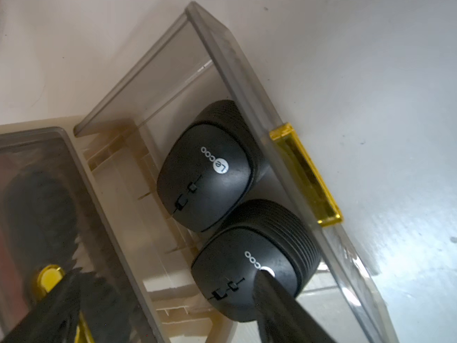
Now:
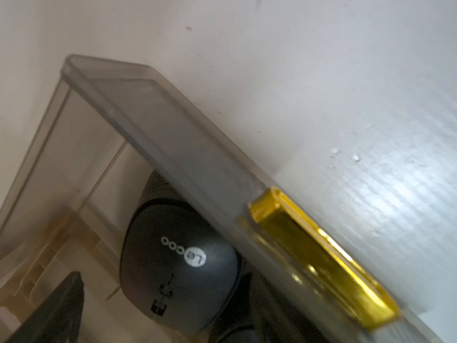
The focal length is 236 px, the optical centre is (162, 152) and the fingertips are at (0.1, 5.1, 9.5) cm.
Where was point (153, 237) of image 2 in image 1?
[196, 146]
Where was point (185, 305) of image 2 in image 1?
[201, 204]
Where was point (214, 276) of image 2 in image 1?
[230, 184]
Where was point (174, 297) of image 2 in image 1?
[196, 194]
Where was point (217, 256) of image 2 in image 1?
[236, 169]
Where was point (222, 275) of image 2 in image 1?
[236, 185]
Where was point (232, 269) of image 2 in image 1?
[244, 182]
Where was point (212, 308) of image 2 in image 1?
[219, 211]
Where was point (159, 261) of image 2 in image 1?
[194, 164]
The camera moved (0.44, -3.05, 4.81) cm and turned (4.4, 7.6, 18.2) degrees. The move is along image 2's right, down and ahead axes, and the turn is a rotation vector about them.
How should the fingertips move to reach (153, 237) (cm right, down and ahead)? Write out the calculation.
Match in image 1: (196, 146)
Lens distortion: small, but non-square pixels can throw off triangulation
Estimated depth ≈ 10.9 cm
Right of the camera ≈ -0.4 cm
Down from the camera ≈ 3.7 cm
Offset = (right, down, depth) − fingertips = (-0.4, 3.7, 10.9) − (0.1, 5.1, 9.5) = (-0.5, -1.4, 1.4) cm
Is that point where the fingertips would close? no
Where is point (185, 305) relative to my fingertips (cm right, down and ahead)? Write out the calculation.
Match in image 1: (201, 204)
Lens distortion: small
With the camera's turn undone = (201, 204) rotated by (-4.4, -7.6, -18.2) degrees = (187, 212)
Disparity in y = 212 − 305 = -93 px
Pixels from centre = 212 − 152 = 60 px
Depth = (focal length × move down − pixels from centre × move ahead) ÷ disparity = (236 × (-3.05) − 60 × 4.81) ÷ (-93) = (-719.8 − 288.6) ÷ (-93) = -1008.4 ÷ (-93) = 10.8 cm
Right of the camera ≈ 1.1 cm
Down from the camera ≈ 6.5 cm
Offset = (right, down, depth) − fingertips = (1.1, 6.5, 10.8) − (0.1, 5.1, 9.5) = (1.0, 1.4, 1.3) cm
Is that point where the fingertips would close? no
